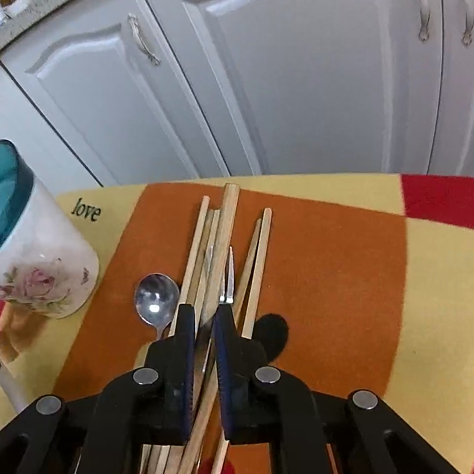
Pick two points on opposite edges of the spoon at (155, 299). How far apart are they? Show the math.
Actual size ≈ 4.1 cm
Edges: (147, 323), (164, 275)
Size in the image = √((164 − 147)² + (323 − 275)²) = 51 px
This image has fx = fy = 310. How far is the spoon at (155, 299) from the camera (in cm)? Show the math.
Distance = focal length × actual size / size in the image = 310 × 4.1 / 51 = 24.9 cm
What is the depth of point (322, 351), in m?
0.18
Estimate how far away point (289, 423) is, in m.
0.06
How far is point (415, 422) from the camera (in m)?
0.13
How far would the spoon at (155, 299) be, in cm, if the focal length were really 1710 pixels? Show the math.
Distance = focal length × actual size / size in the image = 1710 × 4.1 / 51 = 137.5 cm
